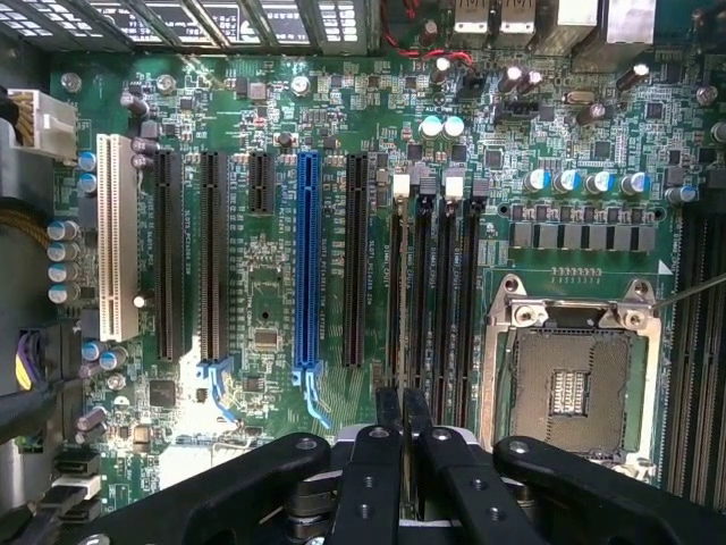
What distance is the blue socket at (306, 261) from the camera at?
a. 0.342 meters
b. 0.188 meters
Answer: b
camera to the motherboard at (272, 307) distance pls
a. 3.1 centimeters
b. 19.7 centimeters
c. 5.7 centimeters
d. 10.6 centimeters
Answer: b
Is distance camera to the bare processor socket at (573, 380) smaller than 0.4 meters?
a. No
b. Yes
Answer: b
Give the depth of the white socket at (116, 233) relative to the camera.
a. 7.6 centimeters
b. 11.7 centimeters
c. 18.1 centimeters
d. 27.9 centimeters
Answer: c
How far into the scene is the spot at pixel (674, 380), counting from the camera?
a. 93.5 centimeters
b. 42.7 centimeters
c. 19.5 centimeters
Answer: c
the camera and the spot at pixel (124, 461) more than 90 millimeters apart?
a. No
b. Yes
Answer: b
